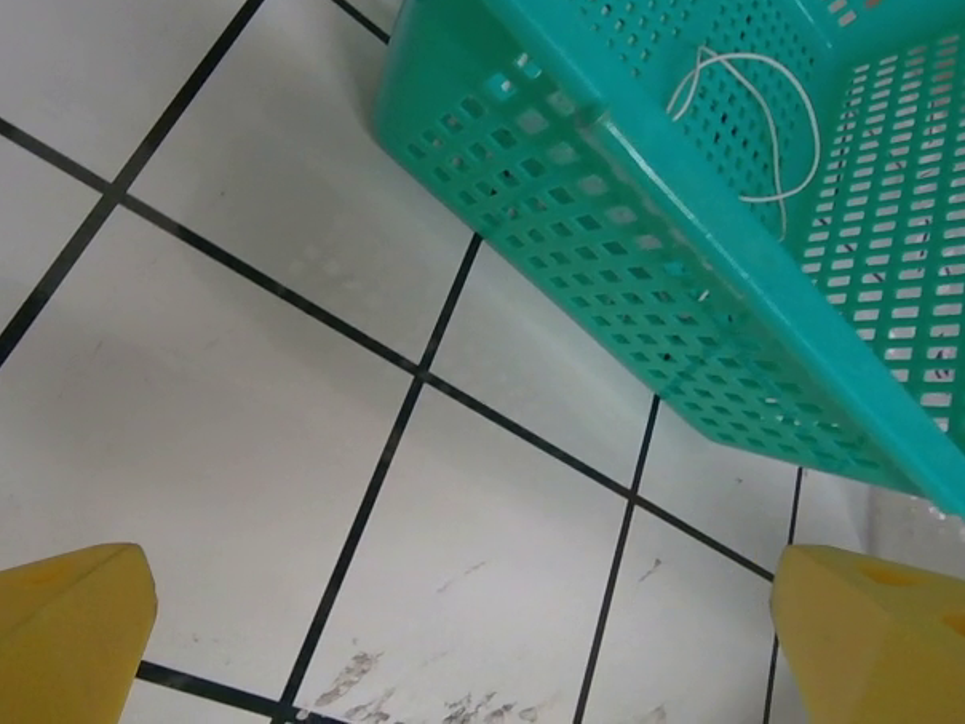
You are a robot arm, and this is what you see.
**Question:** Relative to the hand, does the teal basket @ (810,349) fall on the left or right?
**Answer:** right

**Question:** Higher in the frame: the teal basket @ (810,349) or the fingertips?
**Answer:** the teal basket @ (810,349)

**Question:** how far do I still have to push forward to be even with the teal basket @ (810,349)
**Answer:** 4.8 cm

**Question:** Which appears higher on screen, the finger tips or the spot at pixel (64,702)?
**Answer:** the finger tips

